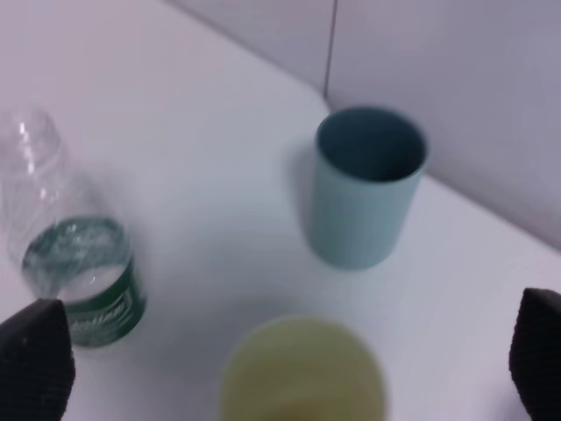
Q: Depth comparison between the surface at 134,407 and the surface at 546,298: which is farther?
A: the surface at 134,407
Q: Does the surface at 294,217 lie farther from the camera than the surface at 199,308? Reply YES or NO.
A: YES
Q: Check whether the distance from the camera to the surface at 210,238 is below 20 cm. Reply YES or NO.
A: NO
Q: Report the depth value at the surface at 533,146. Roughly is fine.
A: approx. 40 cm
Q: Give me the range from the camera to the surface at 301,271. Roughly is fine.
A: approx. 40 cm
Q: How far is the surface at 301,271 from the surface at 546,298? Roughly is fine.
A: approx. 29 cm
